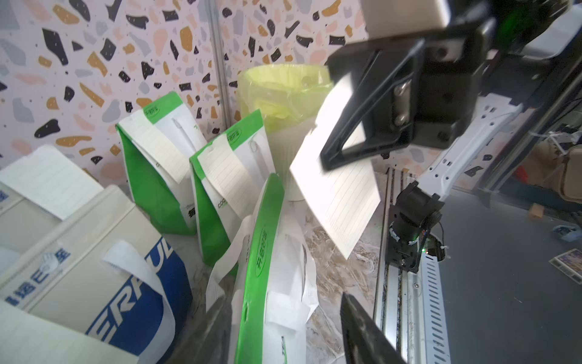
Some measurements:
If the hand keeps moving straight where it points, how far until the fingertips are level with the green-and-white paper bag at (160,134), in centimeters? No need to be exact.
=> 36 cm
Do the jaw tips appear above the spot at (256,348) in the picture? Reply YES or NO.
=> YES
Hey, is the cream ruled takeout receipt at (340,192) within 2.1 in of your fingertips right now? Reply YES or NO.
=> NO
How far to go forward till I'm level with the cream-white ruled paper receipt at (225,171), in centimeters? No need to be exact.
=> 23 cm
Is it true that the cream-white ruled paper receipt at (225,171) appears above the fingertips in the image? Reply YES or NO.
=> YES
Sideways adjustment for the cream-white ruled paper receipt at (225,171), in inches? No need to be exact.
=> Left by 4 in
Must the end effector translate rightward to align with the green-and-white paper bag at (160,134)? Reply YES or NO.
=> NO
